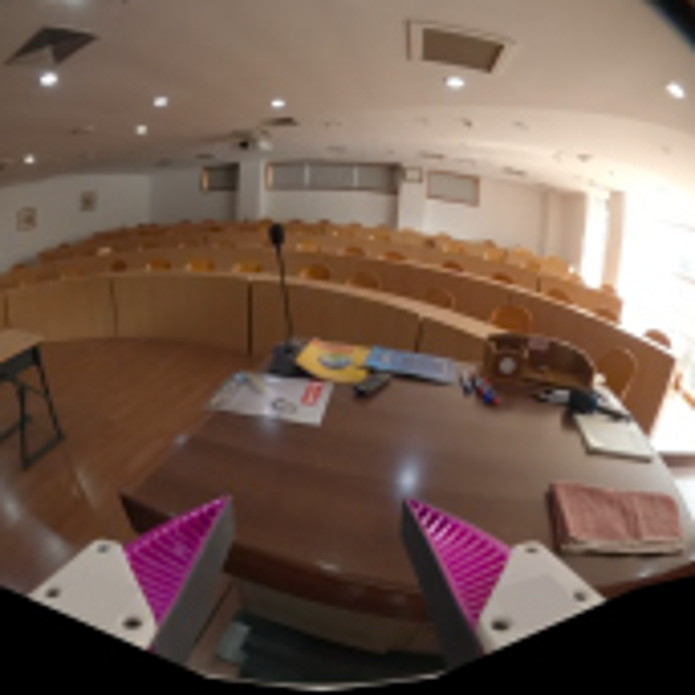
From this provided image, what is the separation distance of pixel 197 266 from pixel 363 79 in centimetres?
297.3

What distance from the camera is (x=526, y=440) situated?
0.75 meters

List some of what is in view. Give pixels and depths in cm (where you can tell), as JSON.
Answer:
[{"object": "towel", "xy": [619, 518]}, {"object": "brown wooden table", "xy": [314, 477], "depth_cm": 59.8}, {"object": "stool", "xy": [14, 371]}, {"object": "wooden desk organizer", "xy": [538, 363], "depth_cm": 108.8}]

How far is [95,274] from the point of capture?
3322mm

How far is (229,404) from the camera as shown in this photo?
793mm

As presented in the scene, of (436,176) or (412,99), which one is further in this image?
(436,176)

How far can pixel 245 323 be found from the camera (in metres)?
3.30

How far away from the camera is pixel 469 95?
195.1 cm

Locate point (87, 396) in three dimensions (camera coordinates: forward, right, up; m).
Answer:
(2.310, -2.108, -0.369)

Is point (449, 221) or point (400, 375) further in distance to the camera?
point (449, 221)

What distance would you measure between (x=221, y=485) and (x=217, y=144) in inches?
209.62

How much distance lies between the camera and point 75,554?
1024 mm

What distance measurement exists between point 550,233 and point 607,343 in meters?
5.09

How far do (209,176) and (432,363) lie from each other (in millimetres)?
8251

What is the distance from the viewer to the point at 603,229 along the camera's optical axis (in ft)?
16.29

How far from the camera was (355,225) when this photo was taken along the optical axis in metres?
6.96

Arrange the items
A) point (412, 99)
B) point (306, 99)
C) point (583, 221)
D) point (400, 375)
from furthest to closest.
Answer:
point (583, 221)
point (306, 99)
point (412, 99)
point (400, 375)

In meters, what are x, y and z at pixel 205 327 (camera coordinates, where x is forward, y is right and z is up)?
(3.373, -1.419, 0.218)
